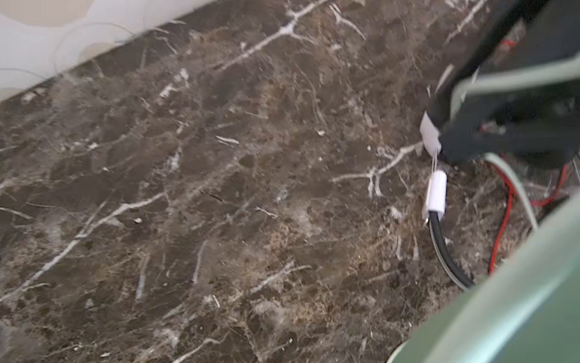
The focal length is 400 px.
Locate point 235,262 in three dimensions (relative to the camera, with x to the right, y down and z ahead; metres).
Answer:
(-0.049, 0.076, 0.408)

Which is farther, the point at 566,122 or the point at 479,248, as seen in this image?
the point at 479,248

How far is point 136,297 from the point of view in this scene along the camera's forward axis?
412mm

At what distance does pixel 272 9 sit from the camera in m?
0.54

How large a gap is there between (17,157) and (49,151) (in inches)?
1.30

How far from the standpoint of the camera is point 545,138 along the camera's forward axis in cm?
16.1

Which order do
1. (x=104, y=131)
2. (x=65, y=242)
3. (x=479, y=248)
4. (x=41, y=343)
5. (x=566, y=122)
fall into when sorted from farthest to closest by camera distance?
(x=104, y=131), (x=65, y=242), (x=41, y=343), (x=479, y=248), (x=566, y=122)

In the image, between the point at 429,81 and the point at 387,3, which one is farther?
the point at 387,3

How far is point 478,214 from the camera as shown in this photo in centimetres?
38.2

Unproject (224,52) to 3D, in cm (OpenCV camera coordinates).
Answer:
(-7.3, -14.6, 52.4)

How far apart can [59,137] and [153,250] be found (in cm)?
17.7

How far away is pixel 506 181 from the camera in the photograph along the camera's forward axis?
390 mm

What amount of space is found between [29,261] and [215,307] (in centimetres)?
19.3

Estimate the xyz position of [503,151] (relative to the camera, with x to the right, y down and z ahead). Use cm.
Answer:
(9.8, -1.3, 17.0)

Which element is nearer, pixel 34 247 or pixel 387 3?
pixel 34 247

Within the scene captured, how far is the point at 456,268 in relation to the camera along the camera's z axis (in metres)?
0.36

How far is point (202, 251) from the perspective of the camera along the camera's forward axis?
0.42m

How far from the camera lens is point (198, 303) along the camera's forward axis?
398 millimetres

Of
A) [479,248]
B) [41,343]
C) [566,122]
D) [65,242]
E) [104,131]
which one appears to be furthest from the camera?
[104,131]

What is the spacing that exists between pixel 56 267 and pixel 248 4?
0.36 metres

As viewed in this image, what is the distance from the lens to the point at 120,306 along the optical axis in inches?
16.17

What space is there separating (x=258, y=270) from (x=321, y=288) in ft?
0.21

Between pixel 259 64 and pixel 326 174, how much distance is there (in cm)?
16.5
